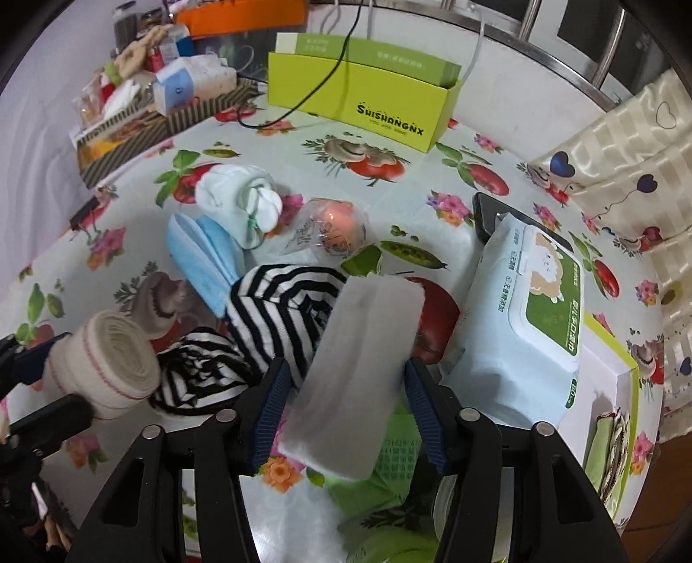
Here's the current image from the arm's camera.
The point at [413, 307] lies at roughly 12.4 centimetres from the camera.
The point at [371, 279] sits 12.8 centimetres from the camera.
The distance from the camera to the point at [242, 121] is 30.0 centimetres.
